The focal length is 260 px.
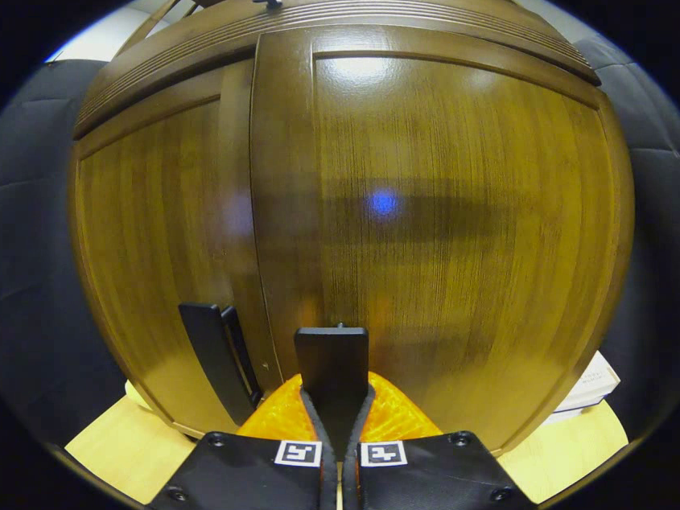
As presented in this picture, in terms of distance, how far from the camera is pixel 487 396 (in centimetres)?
16.8

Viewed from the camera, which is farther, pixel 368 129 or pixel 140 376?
pixel 140 376

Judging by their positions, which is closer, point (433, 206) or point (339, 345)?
point (339, 345)

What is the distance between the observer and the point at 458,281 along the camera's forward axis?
0.143m

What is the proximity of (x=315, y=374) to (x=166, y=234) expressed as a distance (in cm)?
14.6

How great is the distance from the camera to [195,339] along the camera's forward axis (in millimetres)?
144

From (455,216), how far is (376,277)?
2.38 inches

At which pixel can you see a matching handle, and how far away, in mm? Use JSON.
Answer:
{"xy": [331, 363], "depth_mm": 108}

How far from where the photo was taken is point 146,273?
0.552 ft

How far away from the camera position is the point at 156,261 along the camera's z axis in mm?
163

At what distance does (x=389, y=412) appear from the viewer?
0.089 meters

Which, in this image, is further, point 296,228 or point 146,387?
point 146,387

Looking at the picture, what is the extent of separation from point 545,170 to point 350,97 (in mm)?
128

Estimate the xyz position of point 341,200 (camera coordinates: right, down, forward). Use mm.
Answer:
(1, -34, 139)

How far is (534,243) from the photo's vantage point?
0.421 ft

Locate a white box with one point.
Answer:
[591,388]

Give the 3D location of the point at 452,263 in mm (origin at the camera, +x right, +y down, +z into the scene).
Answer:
(66, 5, 141)

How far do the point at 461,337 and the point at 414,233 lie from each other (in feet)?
0.289

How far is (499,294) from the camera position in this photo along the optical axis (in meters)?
0.141
